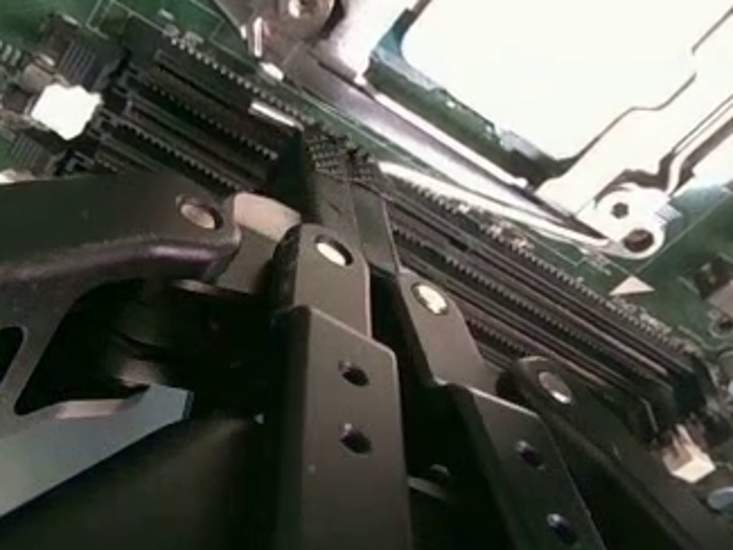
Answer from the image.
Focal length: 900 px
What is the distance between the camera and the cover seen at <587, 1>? The estimated depth of the cover seen at <587, 1> from the camera is 6 inches.
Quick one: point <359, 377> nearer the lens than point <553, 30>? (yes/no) yes
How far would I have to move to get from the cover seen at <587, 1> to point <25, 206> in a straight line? Straight-line distance, the cover seen at <587, 1> to point <25, 206>: 4 inches.
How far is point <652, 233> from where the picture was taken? The depth at point <652, 233> is 7 inches.
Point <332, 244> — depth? Point <332, 244> lies at roughly 5 inches from the camera.
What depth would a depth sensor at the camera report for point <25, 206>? The depth of point <25, 206> is 4 inches.
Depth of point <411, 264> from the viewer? The depth of point <411, 264> is 7 inches.
